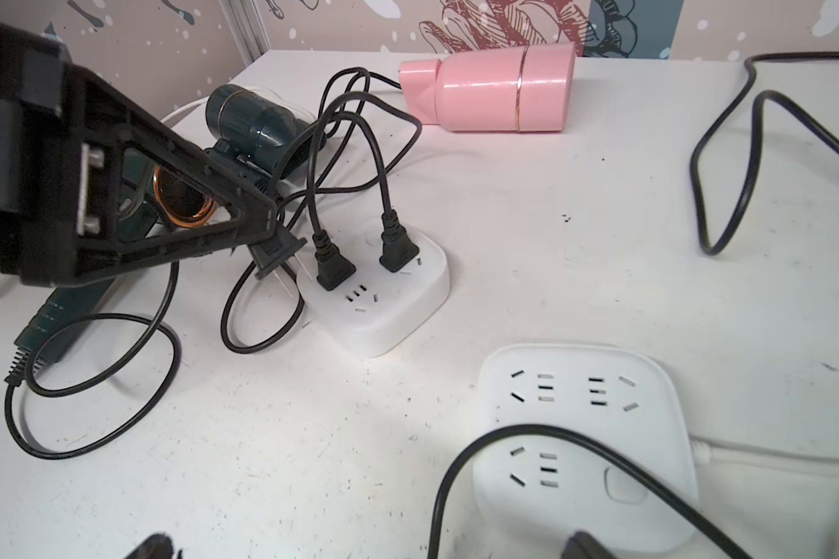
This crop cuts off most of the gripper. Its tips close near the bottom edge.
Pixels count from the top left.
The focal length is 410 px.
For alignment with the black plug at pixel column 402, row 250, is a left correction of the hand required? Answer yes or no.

No

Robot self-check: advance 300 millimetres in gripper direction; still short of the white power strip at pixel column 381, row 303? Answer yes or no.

No

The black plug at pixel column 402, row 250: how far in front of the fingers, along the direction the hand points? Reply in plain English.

For the fingertips to be even with the black plug at pixel column 402, row 250, the arm must advance 0.219 metres.

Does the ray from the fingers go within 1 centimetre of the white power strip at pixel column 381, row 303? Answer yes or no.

No

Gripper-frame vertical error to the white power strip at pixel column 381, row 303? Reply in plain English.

In the gripper frame, the vertical correction needed to align with the white power strip at pixel column 381, row 303 is 0.030 metres down.

